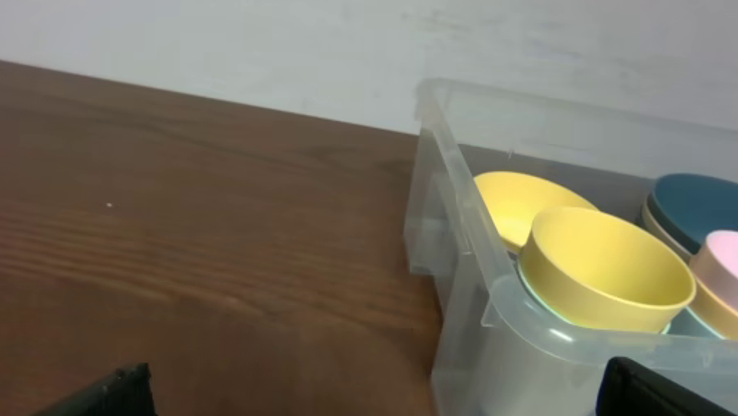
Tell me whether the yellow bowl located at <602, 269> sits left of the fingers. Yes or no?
No.
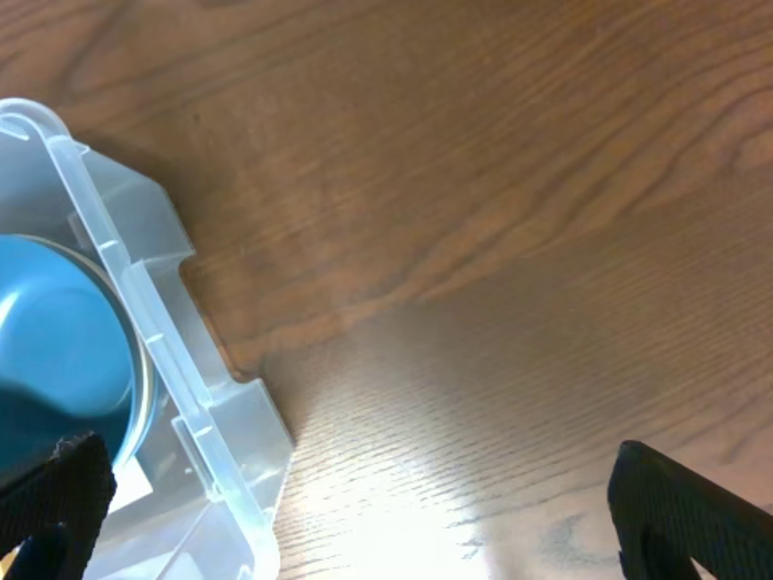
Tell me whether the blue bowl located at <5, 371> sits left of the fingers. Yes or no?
Yes.
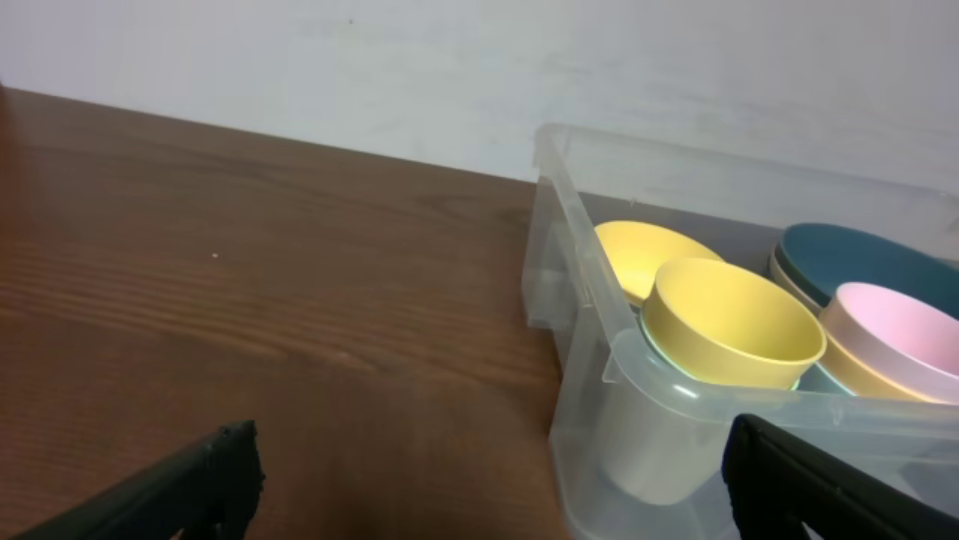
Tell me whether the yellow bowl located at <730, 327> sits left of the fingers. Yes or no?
No.
